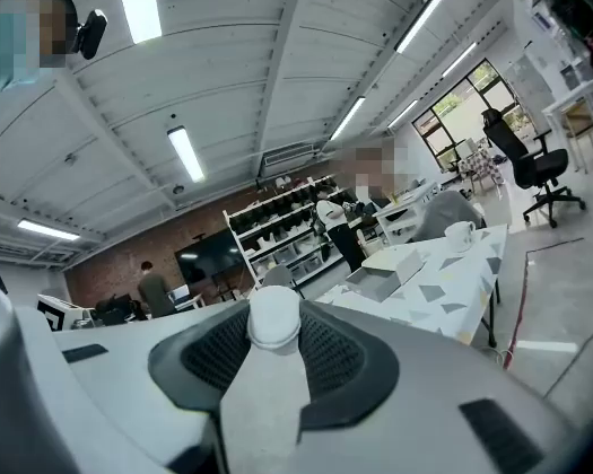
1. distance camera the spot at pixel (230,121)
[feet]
6.9 feet
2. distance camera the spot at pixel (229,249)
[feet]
10.5 feet
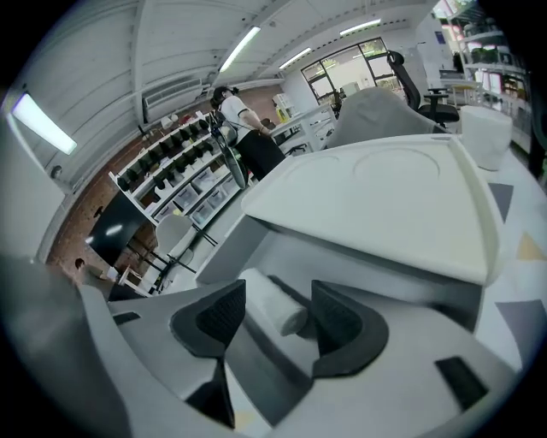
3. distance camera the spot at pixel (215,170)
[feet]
8.7 feet
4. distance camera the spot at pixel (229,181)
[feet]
9.0 feet
